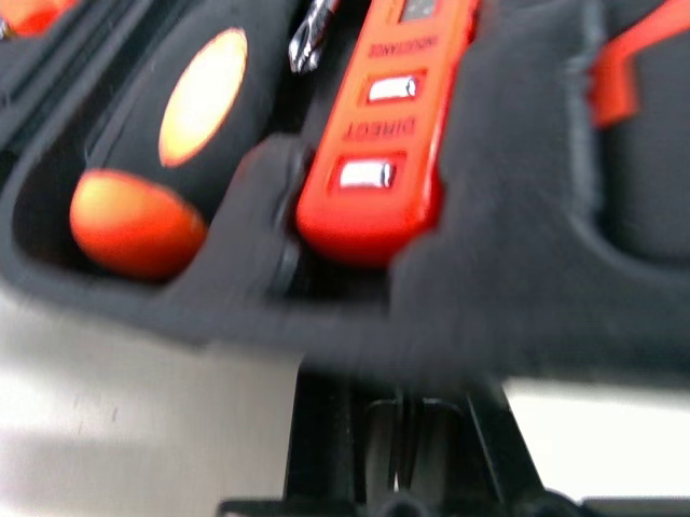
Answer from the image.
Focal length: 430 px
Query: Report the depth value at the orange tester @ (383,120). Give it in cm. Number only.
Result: 7.5
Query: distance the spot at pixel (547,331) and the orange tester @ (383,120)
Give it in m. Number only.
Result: 0.044
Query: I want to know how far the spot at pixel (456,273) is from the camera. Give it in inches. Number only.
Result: 2.4
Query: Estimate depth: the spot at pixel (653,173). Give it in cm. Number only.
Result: 6.2
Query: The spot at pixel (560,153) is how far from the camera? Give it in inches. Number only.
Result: 2.5
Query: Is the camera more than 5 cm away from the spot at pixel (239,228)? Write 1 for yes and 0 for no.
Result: 1
